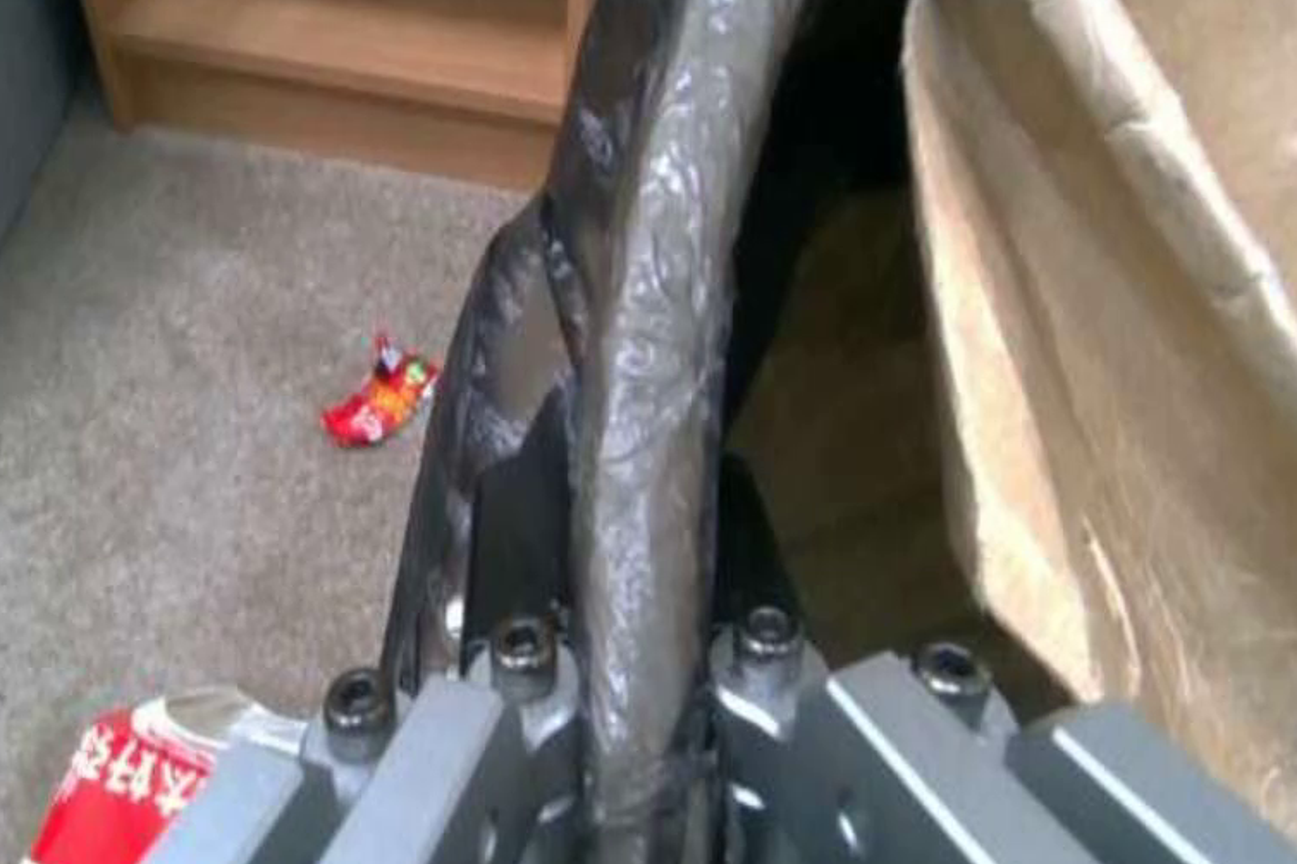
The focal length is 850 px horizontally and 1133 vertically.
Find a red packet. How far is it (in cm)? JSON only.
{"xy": [381, 408], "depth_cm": 54.0}
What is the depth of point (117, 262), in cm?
60.5
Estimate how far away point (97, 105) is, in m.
0.713
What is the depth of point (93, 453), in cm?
50.8
